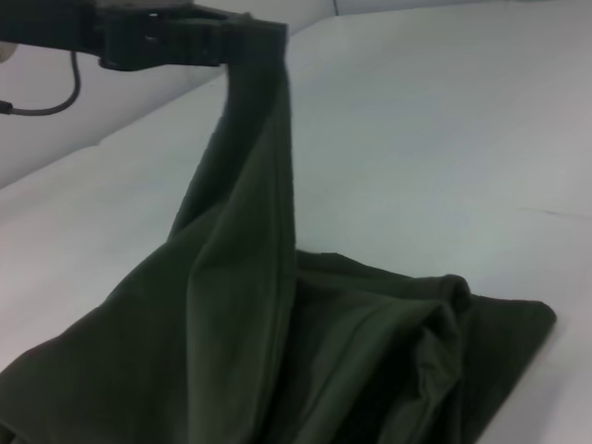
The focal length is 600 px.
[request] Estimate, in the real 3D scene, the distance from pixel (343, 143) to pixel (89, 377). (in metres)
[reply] 0.408 m.
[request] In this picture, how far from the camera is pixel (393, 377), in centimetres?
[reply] 29.5 cm.
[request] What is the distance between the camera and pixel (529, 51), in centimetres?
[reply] 77.5 cm.
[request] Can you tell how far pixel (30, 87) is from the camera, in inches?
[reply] 34.5 in.
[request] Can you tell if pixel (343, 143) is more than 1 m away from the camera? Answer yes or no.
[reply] No.
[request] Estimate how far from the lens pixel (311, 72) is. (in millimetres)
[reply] 951 mm.
